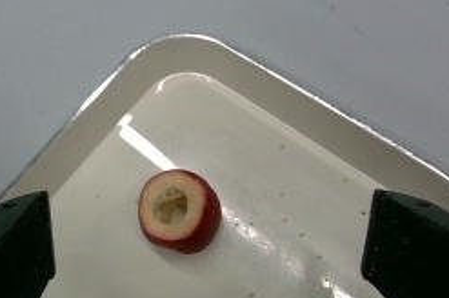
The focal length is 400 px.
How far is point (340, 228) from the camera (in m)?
0.15
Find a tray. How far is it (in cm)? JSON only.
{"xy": [193, 109], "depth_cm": 17.4}
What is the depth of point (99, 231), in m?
0.17
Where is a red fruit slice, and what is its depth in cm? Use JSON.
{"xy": [179, 204], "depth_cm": 14.6}
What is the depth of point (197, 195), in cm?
14.0
